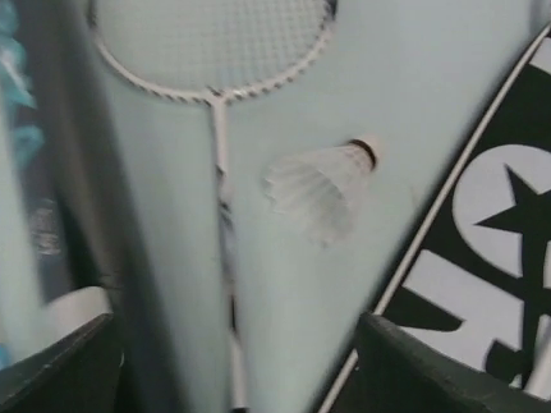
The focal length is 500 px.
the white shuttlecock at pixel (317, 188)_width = 6.3 cm
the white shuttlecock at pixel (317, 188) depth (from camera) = 33.4 cm
